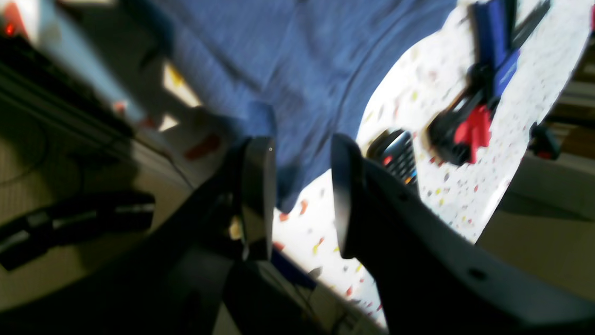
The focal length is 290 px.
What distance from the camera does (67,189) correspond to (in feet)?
2.41

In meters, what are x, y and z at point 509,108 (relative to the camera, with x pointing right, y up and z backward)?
(0.317, 0.088, -0.427)

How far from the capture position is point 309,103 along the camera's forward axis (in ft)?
0.59

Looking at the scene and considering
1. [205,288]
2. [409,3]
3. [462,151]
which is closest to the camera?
[205,288]

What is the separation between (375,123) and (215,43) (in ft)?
0.50

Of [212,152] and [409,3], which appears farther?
[409,3]

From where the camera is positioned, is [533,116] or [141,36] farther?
[533,116]

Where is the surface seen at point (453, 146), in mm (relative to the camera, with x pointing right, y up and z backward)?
(162, 22, -299)

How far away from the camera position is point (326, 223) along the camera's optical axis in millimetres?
252

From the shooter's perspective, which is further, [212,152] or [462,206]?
[462,206]

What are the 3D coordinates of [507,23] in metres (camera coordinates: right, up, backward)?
(0.226, 0.155, -0.303)

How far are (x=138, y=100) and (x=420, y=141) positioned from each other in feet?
0.86

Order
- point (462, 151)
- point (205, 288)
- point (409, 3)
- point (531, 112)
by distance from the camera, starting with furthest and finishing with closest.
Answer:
point (531, 112) > point (462, 151) > point (409, 3) > point (205, 288)

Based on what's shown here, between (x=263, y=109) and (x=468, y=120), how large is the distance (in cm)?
25.7

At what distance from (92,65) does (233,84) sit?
0.06 metres

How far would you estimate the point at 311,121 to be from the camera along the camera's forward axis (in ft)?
0.61

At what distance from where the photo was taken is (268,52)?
16.7 centimetres

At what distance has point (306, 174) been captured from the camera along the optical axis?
0.712ft

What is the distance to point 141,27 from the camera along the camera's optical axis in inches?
5.02

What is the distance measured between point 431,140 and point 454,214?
159mm

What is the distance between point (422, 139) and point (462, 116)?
0.05m

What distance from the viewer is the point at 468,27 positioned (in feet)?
0.95

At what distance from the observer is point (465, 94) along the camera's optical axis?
326 millimetres
